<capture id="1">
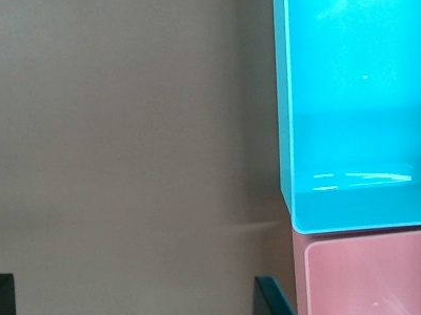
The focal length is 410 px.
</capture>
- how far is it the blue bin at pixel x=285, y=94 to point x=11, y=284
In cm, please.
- Around 37.0 cm, point to point.
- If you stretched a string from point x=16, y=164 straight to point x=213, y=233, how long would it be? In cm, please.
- I get 29.0 cm.
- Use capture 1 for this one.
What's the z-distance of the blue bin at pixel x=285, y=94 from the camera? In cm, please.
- Roughly 46.1 cm from the viewpoint.
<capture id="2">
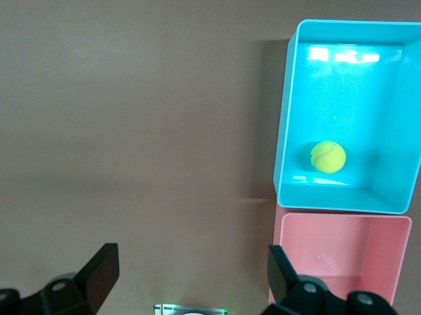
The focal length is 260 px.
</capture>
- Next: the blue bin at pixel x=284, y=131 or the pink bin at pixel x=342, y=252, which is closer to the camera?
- The blue bin is closer to the camera.
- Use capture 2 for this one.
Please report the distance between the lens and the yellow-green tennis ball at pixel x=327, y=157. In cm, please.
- Its depth is about 49.2 cm.
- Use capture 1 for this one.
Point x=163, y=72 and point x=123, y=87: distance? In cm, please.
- Just about 5.6 cm.
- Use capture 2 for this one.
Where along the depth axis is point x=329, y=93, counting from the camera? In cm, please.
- Looks like 50.9 cm.
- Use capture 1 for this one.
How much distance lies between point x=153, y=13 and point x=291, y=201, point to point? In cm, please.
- My estimate is 28.2 cm.
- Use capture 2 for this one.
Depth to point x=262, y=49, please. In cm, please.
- It's roughly 49.5 cm from the lens.
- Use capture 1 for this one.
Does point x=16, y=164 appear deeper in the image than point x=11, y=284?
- Yes.
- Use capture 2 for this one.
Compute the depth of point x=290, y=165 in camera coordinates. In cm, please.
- About 55.1 cm from the camera.
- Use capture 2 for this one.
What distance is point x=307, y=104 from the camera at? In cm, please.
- It's about 51.7 cm away.
